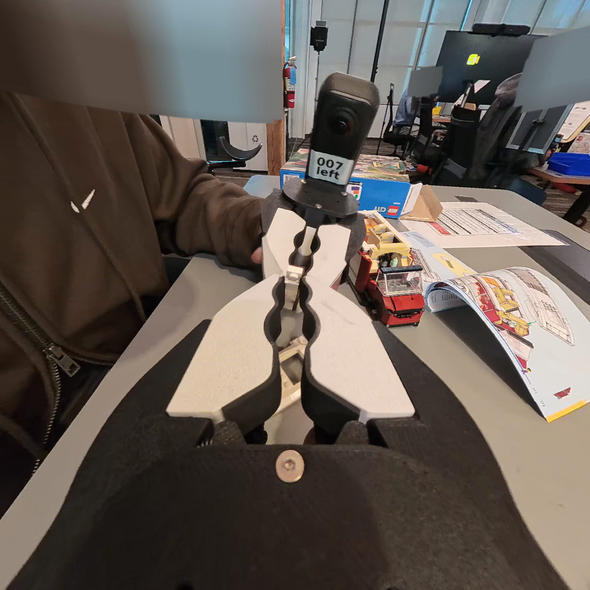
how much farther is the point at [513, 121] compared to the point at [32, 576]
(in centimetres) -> 158 cm
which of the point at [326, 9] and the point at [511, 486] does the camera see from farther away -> The point at [326, 9]
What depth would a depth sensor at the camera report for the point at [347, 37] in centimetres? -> 477 cm
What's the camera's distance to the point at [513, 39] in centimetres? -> 375 cm
